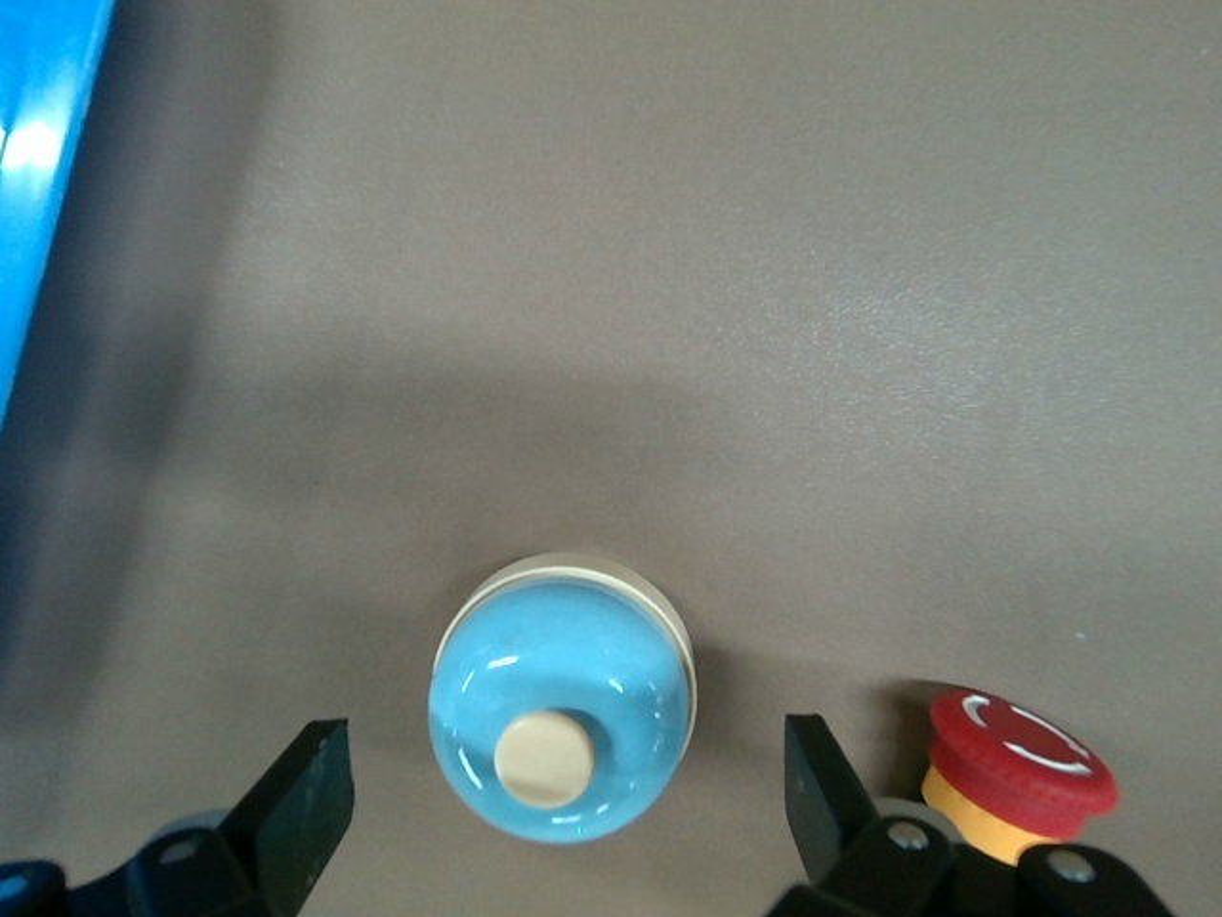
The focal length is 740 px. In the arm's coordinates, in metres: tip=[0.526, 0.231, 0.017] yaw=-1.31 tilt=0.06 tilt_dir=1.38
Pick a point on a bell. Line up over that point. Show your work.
Bell: pixel (562, 711)
Spot straight below the gripper: (566, 730)
Offset right in the picture ~ 0.001 m
Offset up in the picture ~ 0.012 m
Picture right, in the arm's axes = (cos(yaw), sin(yaw)) = (cos(-1.31), sin(-1.31)) = (0.258, -0.966)
Picture up, in the arm's axes = (-sin(yaw), cos(yaw)) = (0.966, 0.258)
Move = offset right * picture right + offset up * picture up = 0.001 * (0.258, -0.966) + 0.012 * (0.966, 0.258) = (0.012, 0.002) m
Goal = tip + move = (0.526, 0.231) + (0.012, 0.002) = (0.538, 0.233) m
Length of the move = sqrt(0.012**2 + 0.002**2) = 0.012 m
Lined up to begin with (within 0.02 m)? 0.012 < 0.02, so yes
